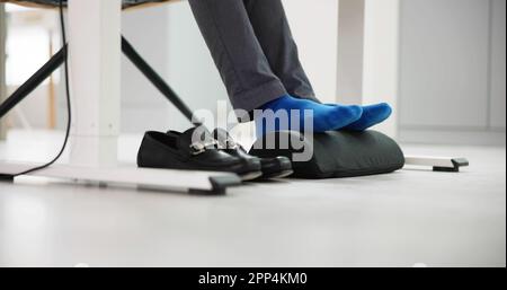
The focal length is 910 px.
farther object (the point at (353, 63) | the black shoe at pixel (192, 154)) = the point at (353, 63)
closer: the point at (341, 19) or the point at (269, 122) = the point at (269, 122)
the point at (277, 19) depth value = 2.47 metres
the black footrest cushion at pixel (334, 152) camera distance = 2.23 metres
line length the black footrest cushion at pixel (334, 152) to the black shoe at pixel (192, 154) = 0.41 metres
